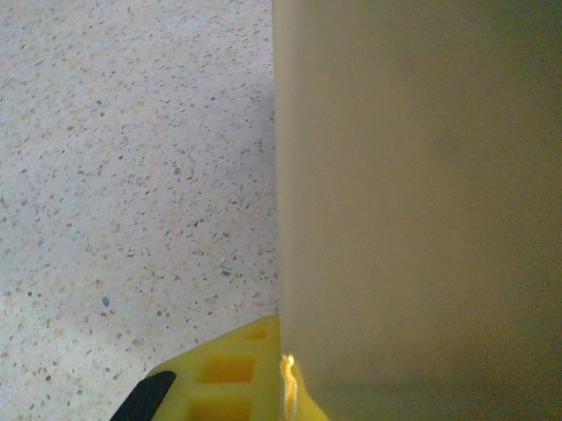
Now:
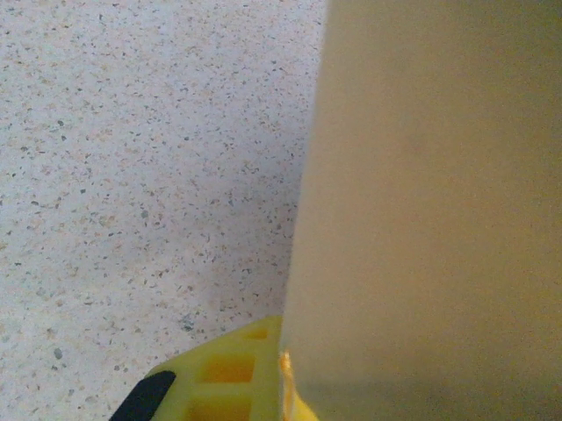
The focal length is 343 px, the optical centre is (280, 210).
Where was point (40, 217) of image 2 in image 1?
[86, 183]
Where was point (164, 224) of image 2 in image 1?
[196, 177]
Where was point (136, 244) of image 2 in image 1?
[171, 198]
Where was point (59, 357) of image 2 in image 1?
[107, 304]
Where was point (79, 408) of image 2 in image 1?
[127, 350]
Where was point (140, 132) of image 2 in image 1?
[170, 100]
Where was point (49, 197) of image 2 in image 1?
[93, 166]
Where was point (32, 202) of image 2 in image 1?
[78, 172]
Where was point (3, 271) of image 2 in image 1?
[58, 232]
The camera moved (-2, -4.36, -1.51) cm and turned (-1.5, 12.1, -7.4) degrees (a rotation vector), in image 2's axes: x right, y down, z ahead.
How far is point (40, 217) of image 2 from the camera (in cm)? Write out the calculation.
Same point in image 1: (86, 183)
Lens distortion: small
With the camera's turn undone = (86, 183) rotated by (1.5, -12.1, 7.4) degrees = (-18, 135)
Disparity in y = 135 - 217 = -82 px
Pixels from centre = 135 - 210 = -75 px
Depth = (focal length · move down - pixels from centre · move ahead) / disparity = (343 · (-4.36) - (-75) · (-1.51)) / (-82) = (-1495.48 - 113.25) / (-82) = -1608.73 / (-82) = 19.6 cm
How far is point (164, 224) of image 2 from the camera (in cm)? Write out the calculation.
Same point in image 1: (196, 177)
Lens distortion: small
With the camera's turn undone = (196, 177) rotated by (1.5, -12.1, 7.4) degrees = (120, 149)
Disparity in y = 149 - 224 = -75 px
Pixels from centre = 149 - 210 = -61 px
Depth = (focal length · move down - pixels from centre · move ahead) / disparity = (343 · (-4.36) - (-61) · (-1.51)) / (-75) = (-1495.48 - 92.11) / (-75) = -1587.59 / (-75) = 21.2 cm
